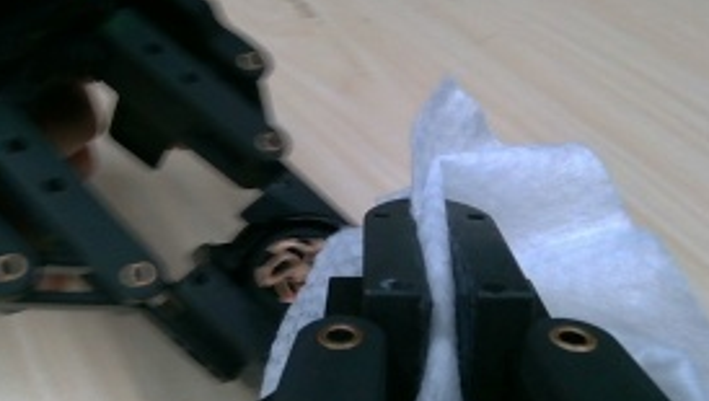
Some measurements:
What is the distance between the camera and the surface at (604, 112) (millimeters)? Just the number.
261
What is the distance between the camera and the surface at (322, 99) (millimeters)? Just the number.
262
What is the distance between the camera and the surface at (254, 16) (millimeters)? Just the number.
309
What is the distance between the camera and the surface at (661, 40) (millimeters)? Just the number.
306
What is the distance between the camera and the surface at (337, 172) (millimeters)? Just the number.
230
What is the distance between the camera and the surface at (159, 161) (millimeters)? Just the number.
167
